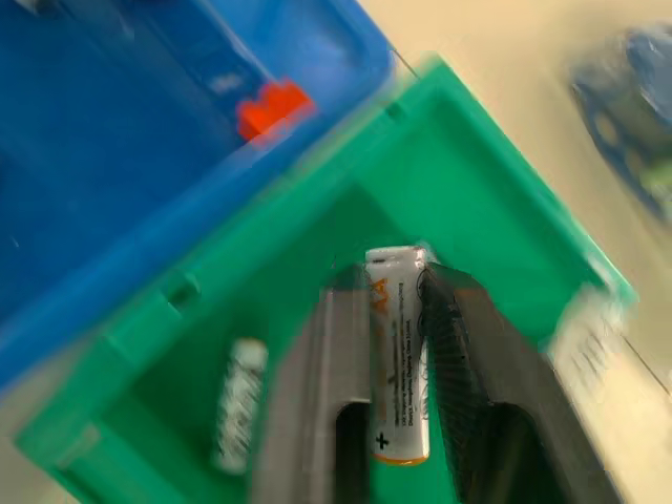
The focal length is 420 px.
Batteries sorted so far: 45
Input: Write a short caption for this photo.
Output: Gripper holding a battery over a green bin
Input: Depth to the battery at (397, 355), please.
Output: 9.0 centimetres
Input: distance the battery at (397, 355) and the point at (127, 26)
Output: 18.4 centimetres
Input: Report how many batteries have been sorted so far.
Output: 45 batteries
Input: Which lies at the greater depth: the point at (653, 40) or the point at (552, 373)?
Output: the point at (653, 40)
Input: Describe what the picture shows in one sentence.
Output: A dark two-fingered gripper holds a cylindrical battery above a green bin with another battery in it, next to a blue bin containing a red object.
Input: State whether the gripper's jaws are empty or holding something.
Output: The jaws are holding a battery.
Input: For this image, is the camera closer to the point at (610, 319) or not, when compared with the point at (385, 298)? (Y/N)
Output: N
